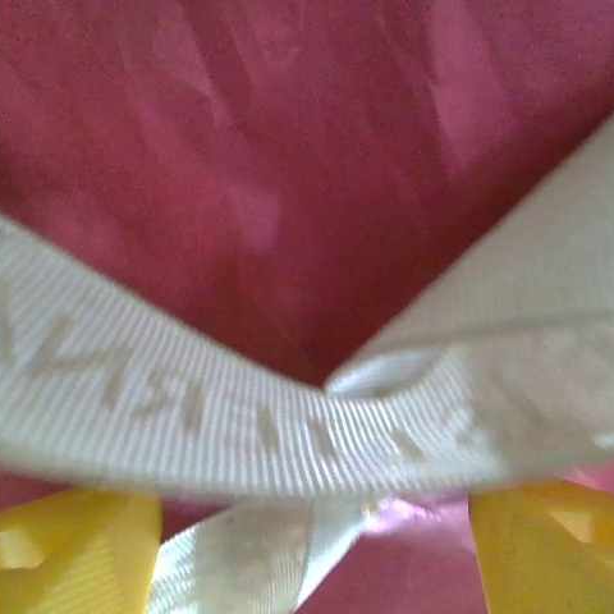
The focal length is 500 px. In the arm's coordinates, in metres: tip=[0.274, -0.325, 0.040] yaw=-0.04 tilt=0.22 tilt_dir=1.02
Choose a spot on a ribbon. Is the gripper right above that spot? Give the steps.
Ribbon: at (146, 398)
Going straight down, the gripper lands at: (312, 490)
Error right in the picture ≈ -0.028 m
Error up in the picture ≈ 0.021 m
Picture right, in the arm's axes = (cos(yaw), sin(yaw)) = (cos(-0.04), sin(-0.04)) = (0.999, -0.040)
Picture up, in the arm's axes = (-sin(yaw), cos(yaw)) = (0.040, 0.999)
Move = error right × picture right + error up × picture up = -0.028 × (0.999, -0.040) + 0.021 × (0.040, 0.999) = (-0.027, 0.022) m
Goal = tip + move = (0.274, -0.325) + (-0.027, 0.022) = (0.247, -0.303) m
Length of the move = √((-0.027)² + 0.022²) = 0.035 m
Lined up (within 0.02 m)? 0.035 ≥ 0.02, so no
